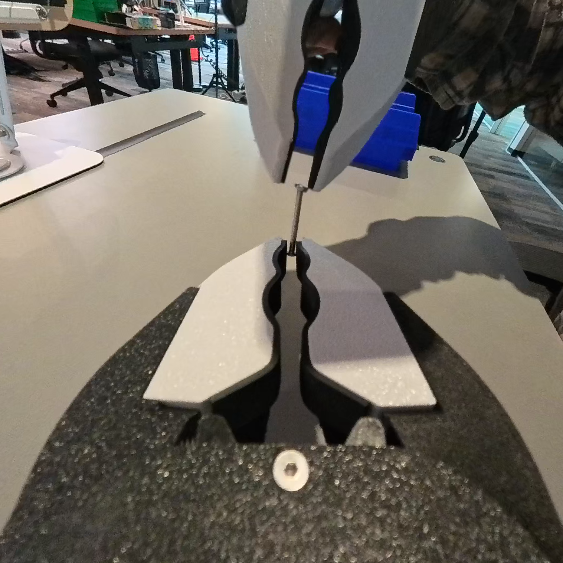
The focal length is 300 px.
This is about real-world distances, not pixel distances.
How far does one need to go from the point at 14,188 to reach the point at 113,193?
96mm

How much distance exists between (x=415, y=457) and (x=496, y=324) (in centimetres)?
29.1

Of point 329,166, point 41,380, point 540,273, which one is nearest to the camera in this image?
point 329,166

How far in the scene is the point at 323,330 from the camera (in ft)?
0.267

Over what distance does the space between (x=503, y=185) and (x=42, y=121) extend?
11.268ft

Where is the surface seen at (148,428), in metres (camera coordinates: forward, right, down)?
(0.062, -0.025, 0.028)

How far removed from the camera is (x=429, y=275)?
322 millimetres

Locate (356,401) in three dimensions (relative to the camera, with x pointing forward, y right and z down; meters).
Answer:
(0.066, 0.017, 0.026)

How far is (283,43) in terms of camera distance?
104mm

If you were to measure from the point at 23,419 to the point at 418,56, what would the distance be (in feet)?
0.876

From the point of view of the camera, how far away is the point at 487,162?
10.420 feet

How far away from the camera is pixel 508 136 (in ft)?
13.386

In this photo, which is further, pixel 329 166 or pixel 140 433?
pixel 329 166

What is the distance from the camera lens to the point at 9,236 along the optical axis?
11.33 inches

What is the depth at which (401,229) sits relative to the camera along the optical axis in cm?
38.7

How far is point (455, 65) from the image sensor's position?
229 millimetres

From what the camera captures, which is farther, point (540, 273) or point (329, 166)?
point (540, 273)

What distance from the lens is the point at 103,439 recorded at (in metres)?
0.060

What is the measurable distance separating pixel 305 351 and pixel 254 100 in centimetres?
9.6

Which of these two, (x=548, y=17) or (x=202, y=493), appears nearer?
(x=202, y=493)

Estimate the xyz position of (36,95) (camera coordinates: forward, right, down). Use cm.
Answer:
(283.7, -229.5, -177.1)

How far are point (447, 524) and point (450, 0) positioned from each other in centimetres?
15.9

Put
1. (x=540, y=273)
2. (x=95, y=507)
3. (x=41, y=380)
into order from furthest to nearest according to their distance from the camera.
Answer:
(x=540, y=273) > (x=41, y=380) > (x=95, y=507)
